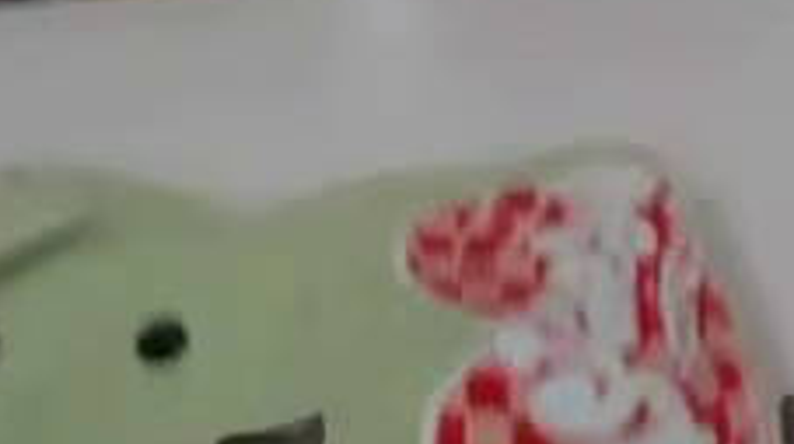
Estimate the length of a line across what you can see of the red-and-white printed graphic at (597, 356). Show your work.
Actual span ≈ 7.8 cm
Edges: (457, 371), (739, 341)
Span in pixels = √((739 - 457)² + (371 - 341)²) = 284 px
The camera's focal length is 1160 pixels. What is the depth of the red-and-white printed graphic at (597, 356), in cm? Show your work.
Distance from the camera = focal length · actual span / span in pixels = 1160 · 7.8 / 284 = 31.9 cm
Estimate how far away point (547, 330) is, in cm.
32.9
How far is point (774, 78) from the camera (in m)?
0.45
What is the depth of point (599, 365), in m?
0.31
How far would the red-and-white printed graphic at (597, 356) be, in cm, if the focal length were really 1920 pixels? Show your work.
Distance from the camera = focal length · actual span / span in pixels = 1920 · 7.8 / 284 = 52.7 cm
